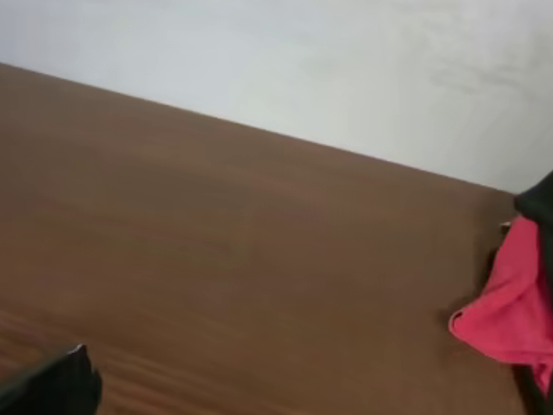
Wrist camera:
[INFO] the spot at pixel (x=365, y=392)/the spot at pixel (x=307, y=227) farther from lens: The spot at pixel (x=307, y=227)
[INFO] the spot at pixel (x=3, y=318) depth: 12.6 inches
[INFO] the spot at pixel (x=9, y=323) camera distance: 12.5 inches
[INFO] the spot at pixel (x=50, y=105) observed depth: 23.4 inches
